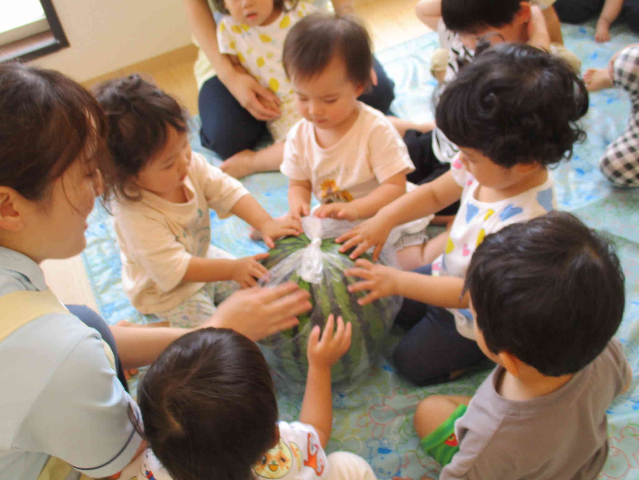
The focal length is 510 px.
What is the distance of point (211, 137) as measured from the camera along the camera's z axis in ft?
6.24

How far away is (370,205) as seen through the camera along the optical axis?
129 cm

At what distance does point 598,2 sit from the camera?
211 cm

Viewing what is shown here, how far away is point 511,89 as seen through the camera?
2.87 feet

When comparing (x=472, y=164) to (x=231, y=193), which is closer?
(x=472, y=164)

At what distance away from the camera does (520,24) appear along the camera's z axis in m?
1.41

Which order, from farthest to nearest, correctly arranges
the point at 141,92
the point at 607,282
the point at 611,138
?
the point at 611,138
the point at 141,92
the point at 607,282

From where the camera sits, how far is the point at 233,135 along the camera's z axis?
6.07ft

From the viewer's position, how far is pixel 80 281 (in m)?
1.70

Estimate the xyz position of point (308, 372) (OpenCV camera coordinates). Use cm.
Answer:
(-2, 29, 111)

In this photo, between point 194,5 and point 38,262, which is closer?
point 38,262

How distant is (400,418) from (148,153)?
2.70ft

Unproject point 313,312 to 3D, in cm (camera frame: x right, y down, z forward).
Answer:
(-1, 15, 106)

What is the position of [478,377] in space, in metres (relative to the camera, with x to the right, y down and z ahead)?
(0.39, 0.34, 1.24)

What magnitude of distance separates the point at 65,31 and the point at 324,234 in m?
1.93

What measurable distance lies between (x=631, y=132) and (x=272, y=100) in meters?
1.15

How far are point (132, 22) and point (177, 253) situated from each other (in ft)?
5.77

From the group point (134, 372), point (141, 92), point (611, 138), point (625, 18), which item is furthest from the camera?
point (625, 18)

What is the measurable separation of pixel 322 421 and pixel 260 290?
308mm

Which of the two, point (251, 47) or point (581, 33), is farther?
point (581, 33)

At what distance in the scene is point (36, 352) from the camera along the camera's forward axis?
2.28ft

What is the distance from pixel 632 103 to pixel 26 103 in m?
1.67

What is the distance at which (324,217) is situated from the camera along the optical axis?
1.24 meters
